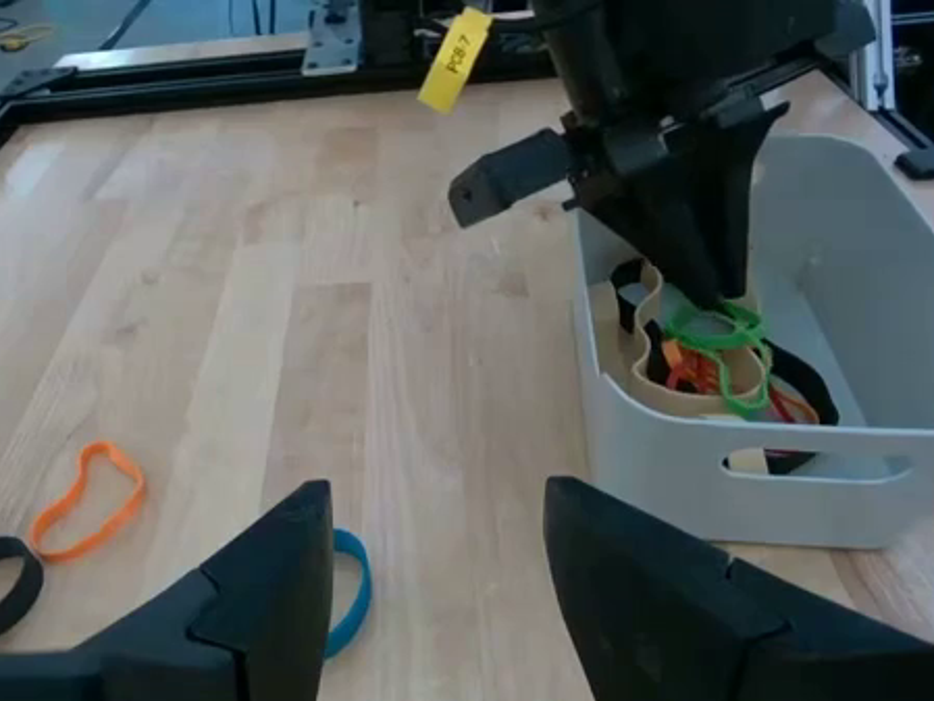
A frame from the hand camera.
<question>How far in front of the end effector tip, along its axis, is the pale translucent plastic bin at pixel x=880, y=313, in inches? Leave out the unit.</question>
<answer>8</answer>
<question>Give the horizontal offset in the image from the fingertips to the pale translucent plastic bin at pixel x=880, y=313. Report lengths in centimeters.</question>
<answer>right by 22</answer>
